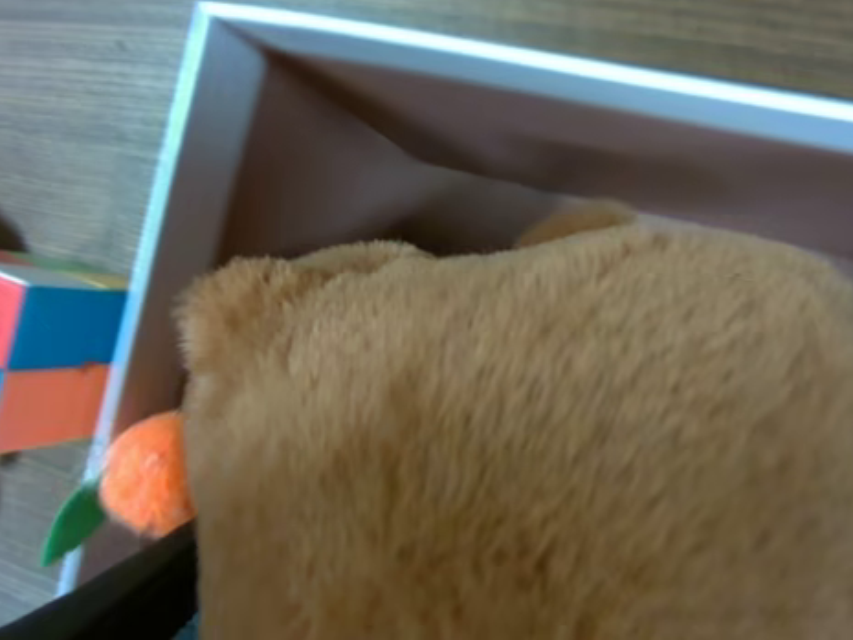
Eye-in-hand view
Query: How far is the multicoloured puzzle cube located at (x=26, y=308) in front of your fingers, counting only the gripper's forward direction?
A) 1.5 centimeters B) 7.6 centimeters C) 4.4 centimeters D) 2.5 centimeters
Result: B)
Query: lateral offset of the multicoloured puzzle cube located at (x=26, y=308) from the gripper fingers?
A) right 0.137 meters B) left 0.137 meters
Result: B)
